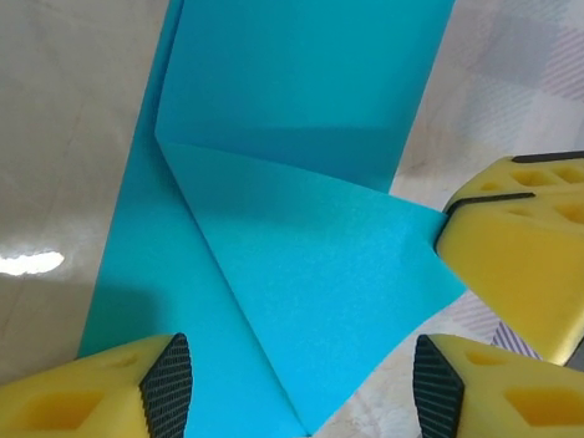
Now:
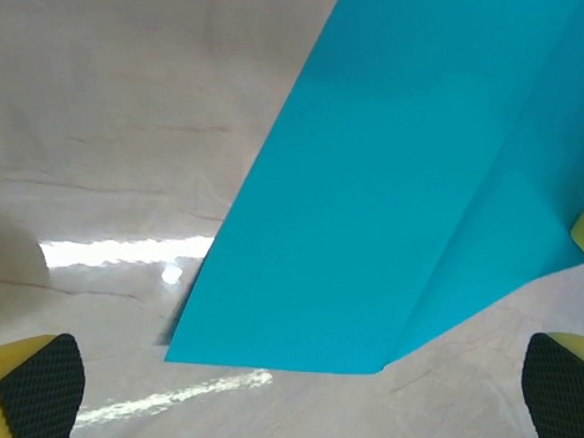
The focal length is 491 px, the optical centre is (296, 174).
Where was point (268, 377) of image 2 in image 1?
out of view
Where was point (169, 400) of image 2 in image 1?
out of view
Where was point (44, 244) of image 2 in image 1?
out of view
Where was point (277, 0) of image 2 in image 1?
out of view
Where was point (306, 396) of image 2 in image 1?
out of view
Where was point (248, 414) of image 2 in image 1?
out of view
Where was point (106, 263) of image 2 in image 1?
out of view
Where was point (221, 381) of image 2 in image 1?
out of view
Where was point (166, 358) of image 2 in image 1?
out of view
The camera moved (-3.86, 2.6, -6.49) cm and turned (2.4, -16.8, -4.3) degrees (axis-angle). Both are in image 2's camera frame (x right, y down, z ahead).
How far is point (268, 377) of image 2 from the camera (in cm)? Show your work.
Match in image 1: out of view, so can't triangulate
Depth by eye ≈ 15.6 cm
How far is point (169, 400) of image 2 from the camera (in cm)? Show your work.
Match in image 1: out of view, so can't triangulate
Depth by eye ≈ 13.5 cm
